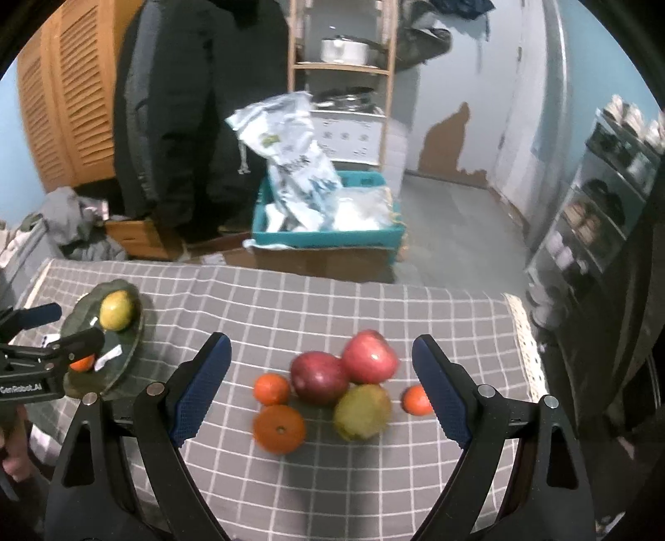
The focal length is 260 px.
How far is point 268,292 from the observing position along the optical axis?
0.409 meters

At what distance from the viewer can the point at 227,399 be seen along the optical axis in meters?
0.294

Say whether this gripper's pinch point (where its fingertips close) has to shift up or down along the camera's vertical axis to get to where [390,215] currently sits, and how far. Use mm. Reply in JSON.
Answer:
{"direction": "up", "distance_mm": 155}

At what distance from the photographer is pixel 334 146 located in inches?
27.94

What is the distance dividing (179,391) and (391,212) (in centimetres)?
53.4

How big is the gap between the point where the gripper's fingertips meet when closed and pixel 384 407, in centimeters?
18.4

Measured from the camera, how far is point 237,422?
276 millimetres

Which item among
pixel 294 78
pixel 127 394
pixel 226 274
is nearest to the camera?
pixel 127 394

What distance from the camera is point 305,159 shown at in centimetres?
62.2

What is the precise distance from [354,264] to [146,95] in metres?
0.695

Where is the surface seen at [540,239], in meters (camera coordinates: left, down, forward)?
(-1.191, -0.159, 1.007)

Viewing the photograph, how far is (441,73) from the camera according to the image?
3.428 ft

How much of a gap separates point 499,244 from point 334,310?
119.0 centimetres

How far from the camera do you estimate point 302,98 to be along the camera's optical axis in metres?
0.534

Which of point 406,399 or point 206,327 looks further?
point 206,327

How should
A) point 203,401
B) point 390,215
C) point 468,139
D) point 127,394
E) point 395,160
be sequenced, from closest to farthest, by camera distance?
point 203,401 < point 127,394 < point 390,215 < point 395,160 < point 468,139

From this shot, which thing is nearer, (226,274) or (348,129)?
(226,274)

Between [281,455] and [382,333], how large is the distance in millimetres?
231

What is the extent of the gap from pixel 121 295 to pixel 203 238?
0.594 m

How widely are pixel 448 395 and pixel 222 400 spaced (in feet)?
1.020

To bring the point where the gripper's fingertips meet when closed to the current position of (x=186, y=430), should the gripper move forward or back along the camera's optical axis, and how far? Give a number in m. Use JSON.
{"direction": "back", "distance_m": 0.069}

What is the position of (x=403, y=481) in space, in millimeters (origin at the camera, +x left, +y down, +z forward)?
(-101, 260, 223)

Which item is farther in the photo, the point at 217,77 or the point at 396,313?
the point at 217,77

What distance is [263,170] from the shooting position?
25.79 inches

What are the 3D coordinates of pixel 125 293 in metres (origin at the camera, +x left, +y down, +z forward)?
(0.340, 0.042, 0.348)

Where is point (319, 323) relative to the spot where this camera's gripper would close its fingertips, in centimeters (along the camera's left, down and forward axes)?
(0.4, 4.7, 25.6)

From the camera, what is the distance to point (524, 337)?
326 mm
